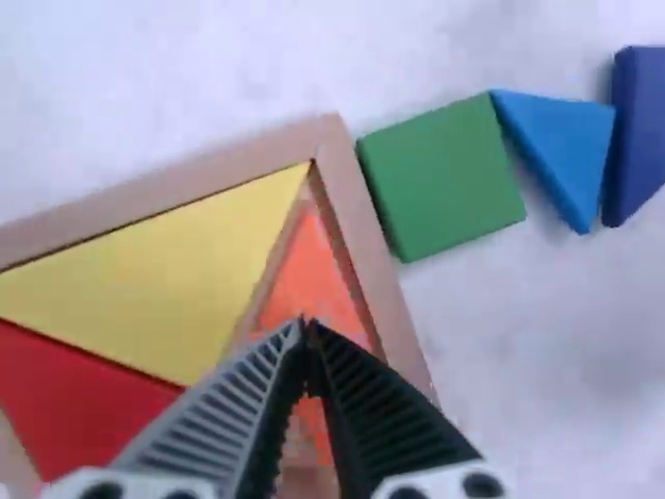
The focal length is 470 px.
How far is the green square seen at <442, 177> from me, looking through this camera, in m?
0.115 m.

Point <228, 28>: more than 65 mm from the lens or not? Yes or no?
Yes.

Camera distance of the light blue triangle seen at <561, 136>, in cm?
11.5 cm.

